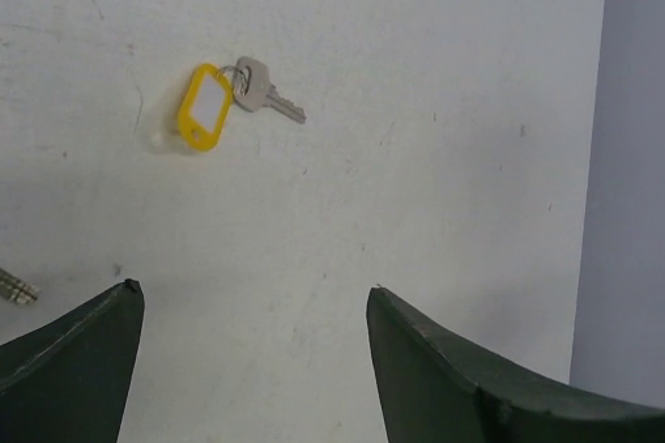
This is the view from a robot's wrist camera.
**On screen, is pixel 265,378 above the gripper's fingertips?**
Nope

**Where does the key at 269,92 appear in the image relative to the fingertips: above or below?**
Above

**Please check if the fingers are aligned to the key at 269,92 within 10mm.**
Nope

